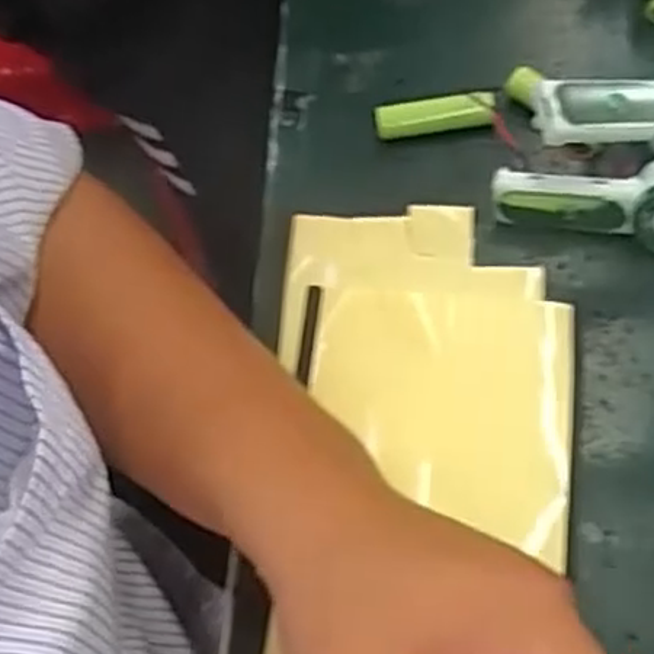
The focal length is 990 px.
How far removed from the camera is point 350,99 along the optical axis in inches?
17.29

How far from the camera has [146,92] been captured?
0.732 m

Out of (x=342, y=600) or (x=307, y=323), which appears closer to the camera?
(x=342, y=600)

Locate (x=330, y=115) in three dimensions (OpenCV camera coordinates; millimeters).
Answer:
(2, -94, 436)

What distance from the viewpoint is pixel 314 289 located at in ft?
1.316

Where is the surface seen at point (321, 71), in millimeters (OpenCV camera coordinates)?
(-2, -118, 453)

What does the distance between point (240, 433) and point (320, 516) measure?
3.9 centimetres

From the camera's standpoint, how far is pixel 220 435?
0.318m

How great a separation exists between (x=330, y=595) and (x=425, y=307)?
0.455 ft

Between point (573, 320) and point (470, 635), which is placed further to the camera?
point (573, 320)

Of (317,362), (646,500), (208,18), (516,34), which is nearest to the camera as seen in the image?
(646,500)

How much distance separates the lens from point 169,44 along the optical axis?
701mm

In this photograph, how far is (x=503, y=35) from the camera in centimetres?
44.4

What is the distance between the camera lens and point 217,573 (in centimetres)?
51.0

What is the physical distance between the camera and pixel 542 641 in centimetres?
26.4

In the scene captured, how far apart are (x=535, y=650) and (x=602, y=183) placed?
187mm

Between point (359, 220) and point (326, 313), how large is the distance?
0.045 metres

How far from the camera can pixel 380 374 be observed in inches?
15.29

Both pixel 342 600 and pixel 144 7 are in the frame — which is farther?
pixel 144 7

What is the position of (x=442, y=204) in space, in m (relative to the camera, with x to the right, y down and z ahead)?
(0.048, -0.051, 0.405)

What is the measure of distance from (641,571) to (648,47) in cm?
23.8

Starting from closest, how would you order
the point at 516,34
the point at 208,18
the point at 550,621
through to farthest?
the point at 550,621
the point at 516,34
the point at 208,18

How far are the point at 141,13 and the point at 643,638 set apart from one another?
1.771ft
